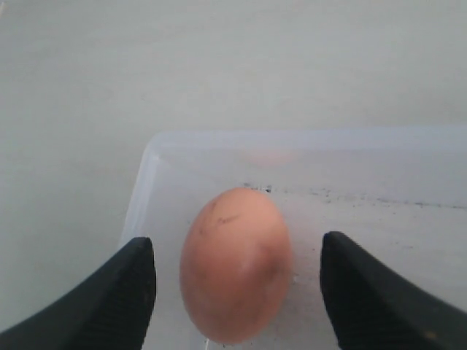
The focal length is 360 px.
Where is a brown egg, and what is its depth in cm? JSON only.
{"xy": [234, 265], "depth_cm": 12.2}
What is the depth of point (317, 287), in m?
0.146
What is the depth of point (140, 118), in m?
0.246
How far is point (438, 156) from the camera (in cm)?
13.7
